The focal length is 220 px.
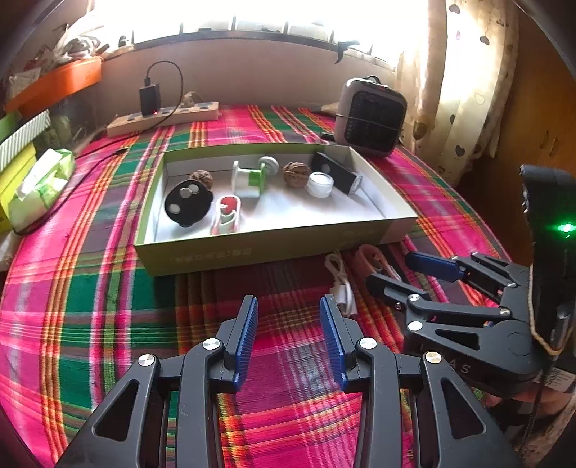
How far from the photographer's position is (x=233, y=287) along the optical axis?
15.3 centimetres

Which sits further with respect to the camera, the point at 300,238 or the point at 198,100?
the point at 198,100

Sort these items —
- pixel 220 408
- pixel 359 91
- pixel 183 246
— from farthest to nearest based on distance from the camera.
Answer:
pixel 359 91
pixel 183 246
pixel 220 408

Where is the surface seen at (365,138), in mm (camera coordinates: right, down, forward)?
(132, -178, 323)

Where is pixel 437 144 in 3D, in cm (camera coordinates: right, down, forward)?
(61.9, -40.9, 68.8)

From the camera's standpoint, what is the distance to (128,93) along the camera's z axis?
36.1 centimetres

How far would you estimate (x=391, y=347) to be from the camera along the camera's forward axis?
0.14 metres

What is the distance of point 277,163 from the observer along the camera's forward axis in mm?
237

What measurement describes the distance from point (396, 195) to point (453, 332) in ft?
0.54

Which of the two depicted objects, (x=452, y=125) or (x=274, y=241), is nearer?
(x=274, y=241)

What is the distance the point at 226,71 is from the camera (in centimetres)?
42.5

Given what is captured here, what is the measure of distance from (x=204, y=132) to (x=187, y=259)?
286mm

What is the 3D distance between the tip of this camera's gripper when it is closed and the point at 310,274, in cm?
4.6

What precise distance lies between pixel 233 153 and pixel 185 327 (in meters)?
0.19

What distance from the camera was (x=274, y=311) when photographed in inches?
5.76

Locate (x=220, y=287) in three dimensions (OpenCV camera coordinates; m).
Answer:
(-0.047, 0.031, 0.152)

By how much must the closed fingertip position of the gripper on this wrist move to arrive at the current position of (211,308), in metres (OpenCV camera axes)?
(-0.051, 0.009, 0.009)

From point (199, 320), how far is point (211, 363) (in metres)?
0.07

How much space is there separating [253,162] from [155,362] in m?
0.24

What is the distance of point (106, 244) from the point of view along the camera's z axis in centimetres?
15.6

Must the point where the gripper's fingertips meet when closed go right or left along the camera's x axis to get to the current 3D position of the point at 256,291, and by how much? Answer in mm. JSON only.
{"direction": "left", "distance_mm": 21}

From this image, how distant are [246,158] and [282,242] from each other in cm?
14.2

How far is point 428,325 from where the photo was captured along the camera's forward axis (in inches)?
3.50

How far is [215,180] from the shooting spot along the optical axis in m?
0.23

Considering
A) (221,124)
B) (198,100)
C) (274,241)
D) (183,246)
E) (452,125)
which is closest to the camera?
(183,246)

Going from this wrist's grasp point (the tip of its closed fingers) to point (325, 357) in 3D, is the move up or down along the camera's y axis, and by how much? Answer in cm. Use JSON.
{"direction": "down", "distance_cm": 3.8}
